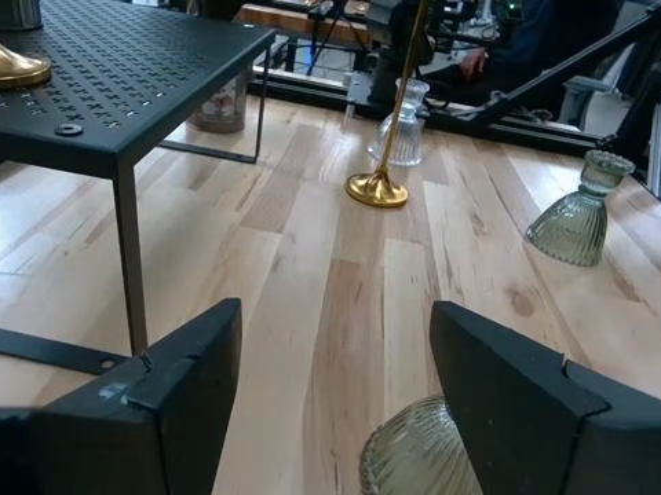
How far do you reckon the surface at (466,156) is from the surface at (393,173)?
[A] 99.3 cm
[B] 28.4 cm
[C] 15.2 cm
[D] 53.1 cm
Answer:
[C] 15.2 cm
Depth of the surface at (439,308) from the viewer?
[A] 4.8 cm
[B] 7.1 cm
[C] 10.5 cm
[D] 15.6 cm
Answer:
[C] 10.5 cm
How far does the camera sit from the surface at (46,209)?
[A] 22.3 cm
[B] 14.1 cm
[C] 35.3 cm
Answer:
[C] 35.3 cm
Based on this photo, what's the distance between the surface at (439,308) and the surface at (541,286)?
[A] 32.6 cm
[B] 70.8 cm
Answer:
[A] 32.6 cm
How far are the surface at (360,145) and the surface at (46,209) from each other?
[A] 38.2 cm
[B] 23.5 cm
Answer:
[A] 38.2 cm
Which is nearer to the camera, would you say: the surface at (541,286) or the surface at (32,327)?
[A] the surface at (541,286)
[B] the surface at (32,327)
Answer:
[B] the surface at (32,327)
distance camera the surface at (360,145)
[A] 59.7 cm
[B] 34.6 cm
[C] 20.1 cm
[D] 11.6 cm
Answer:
[A] 59.7 cm
